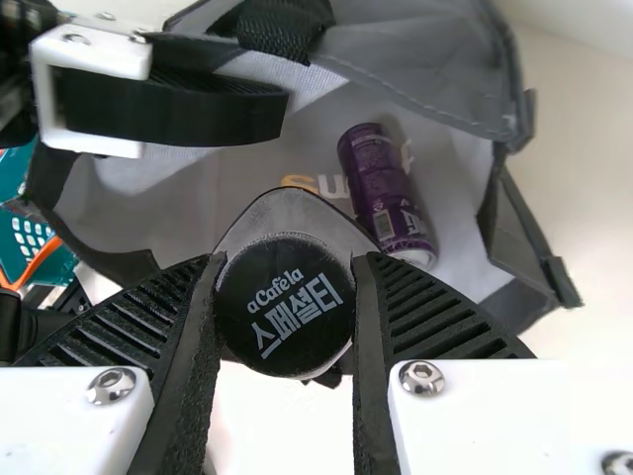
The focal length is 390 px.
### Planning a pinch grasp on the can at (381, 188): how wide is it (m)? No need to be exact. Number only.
0.05

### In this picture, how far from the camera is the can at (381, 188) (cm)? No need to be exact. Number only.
32

